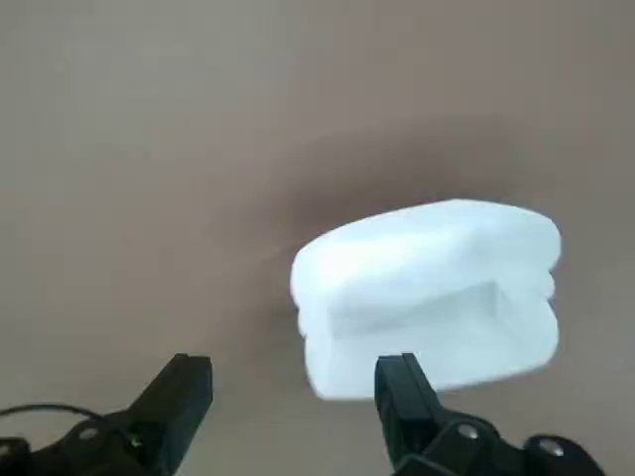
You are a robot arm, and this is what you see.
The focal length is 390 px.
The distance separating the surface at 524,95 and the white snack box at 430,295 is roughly twelve centimetres.
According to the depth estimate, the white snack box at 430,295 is twenty-two centimetres from the camera.
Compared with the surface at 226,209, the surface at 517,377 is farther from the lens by five centimetres.
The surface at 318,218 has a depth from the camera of twenty-three centimetres.
